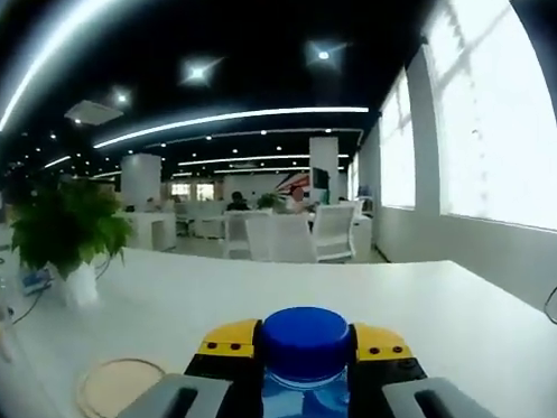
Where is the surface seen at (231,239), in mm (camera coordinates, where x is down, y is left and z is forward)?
(272, 429, 2120)

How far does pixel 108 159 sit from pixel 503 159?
302.59 inches

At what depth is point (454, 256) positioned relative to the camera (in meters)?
1.381

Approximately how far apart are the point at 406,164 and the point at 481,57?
1.881 metres

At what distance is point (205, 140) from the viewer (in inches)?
203.86

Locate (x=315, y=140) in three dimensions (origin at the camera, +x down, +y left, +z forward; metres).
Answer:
(-1.420, -0.748, 4.744)

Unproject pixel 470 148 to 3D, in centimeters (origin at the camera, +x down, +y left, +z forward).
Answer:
(-44.6, -135.6, 125.4)

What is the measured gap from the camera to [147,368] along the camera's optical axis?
0.261 m

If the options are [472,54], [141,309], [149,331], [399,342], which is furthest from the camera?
[472,54]

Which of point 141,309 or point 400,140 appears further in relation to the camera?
point 400,140

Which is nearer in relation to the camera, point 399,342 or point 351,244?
point 399,342

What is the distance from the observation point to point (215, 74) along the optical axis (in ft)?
9.489

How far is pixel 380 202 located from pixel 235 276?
3592mm

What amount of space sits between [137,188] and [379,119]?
5.798m

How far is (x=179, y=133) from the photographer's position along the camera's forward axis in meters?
4.913

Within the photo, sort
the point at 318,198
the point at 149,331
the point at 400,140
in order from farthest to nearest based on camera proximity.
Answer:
1. the point at 318,198
2. the point at 400,140
3. the point at 149,331

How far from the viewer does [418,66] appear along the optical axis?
6.520 feet

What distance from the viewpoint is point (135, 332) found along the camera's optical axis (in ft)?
1.245

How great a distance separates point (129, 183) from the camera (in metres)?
5.225

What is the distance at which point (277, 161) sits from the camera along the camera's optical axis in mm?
5053

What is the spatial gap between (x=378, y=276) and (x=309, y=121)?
14.401 feet

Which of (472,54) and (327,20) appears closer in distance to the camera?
(472,54)

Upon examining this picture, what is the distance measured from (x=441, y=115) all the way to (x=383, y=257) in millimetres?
2394
